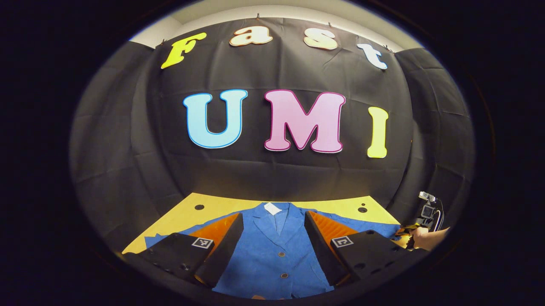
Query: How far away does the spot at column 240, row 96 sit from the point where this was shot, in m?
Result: Somewhere near 0.530 m.
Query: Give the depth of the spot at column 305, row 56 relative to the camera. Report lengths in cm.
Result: That's 44.9 cm.
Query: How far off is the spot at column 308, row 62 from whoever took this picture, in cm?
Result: It's about 46.1 cm away.
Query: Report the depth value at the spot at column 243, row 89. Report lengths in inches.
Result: I'd say 20.5 in.
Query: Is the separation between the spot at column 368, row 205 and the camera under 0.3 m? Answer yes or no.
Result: no
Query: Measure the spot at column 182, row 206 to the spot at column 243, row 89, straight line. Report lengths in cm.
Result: 73.8 cm or so.
